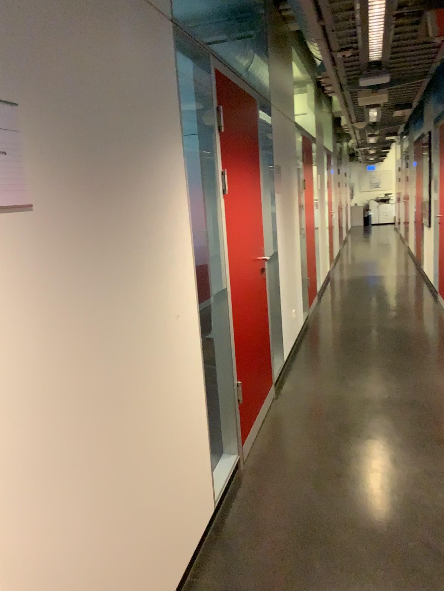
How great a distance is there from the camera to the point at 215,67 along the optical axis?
2.53 m

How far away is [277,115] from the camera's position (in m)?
4.02

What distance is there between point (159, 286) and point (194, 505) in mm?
981

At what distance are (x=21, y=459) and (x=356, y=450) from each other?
7.25ft

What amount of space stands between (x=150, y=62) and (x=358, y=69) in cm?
237

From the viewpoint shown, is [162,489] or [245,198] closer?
[162,489]

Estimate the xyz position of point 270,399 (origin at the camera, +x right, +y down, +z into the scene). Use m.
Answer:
(0.36, 0.80, 3.56)

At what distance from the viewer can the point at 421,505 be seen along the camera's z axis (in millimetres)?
2289

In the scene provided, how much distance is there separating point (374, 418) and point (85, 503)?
7.72ft

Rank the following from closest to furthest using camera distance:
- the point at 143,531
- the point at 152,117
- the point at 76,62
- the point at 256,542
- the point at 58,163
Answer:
1. the point at 58,163
2. the point at 76,62
3. the point at 143,531
4. the point at 152,117
5. the point at 256,542

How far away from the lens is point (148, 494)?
1.62m

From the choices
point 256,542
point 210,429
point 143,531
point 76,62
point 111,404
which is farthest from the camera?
point 210,429

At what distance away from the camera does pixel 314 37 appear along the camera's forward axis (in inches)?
107

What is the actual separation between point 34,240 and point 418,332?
4.58 m

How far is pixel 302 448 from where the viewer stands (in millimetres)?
2885

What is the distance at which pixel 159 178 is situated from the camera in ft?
5.75

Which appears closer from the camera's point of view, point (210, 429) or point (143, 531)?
point (143, 531)

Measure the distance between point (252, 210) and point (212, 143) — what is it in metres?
0.77

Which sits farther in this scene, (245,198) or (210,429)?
(245,198)

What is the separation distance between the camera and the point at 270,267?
3.69 m

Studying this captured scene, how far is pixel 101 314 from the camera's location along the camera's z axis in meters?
1.37

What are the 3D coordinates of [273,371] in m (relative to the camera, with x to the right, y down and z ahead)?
(0.40, 0.63, 3.76)

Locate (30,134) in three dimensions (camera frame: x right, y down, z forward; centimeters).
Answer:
(-42, -34, 107)
